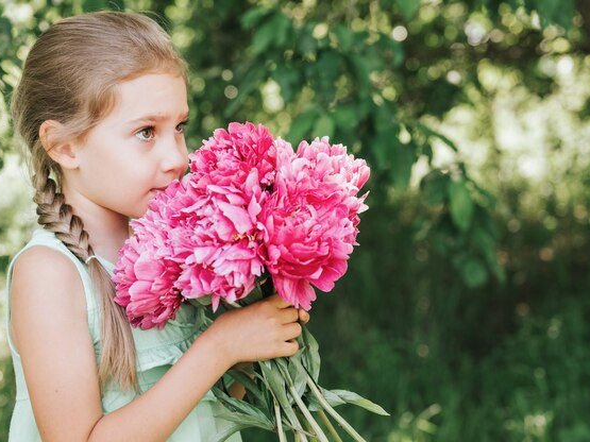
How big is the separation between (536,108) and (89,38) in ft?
15.3

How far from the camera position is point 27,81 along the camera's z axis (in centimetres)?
170

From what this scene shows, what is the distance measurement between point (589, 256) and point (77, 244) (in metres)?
3.73

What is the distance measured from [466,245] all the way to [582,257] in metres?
2.05

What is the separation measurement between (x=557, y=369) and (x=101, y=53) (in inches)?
107

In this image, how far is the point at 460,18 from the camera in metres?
3.86

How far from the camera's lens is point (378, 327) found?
4.21 meters

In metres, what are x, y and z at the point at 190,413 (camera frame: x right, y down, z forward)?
(-0.22, 0.40, 1.66)

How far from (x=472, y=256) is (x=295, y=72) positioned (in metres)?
0.98

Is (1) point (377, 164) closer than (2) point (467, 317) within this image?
Yes

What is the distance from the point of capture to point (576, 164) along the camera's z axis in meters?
5.19

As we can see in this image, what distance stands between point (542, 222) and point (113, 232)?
12.2 ft

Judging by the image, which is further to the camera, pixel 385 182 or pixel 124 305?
pixel 385 182

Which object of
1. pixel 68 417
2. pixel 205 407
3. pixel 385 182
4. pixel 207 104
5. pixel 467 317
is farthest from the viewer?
pixel 467 317

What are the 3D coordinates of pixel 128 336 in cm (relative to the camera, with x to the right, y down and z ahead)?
(-32, 22, 150)

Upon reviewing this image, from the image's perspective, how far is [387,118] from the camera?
7.89ft

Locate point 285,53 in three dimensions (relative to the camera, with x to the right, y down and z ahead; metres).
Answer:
(-0.03, -0.52, 2.47)

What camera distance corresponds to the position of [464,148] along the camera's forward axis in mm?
5903

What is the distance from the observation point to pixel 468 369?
12.2 feet

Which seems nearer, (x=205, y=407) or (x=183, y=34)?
(x=205, y=407)

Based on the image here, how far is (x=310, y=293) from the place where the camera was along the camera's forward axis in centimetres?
136

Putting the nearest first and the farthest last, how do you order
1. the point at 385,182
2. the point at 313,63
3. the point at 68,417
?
the point at 68,417 → the point at 313,63 → the point at 385,182

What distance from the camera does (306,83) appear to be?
244 cm
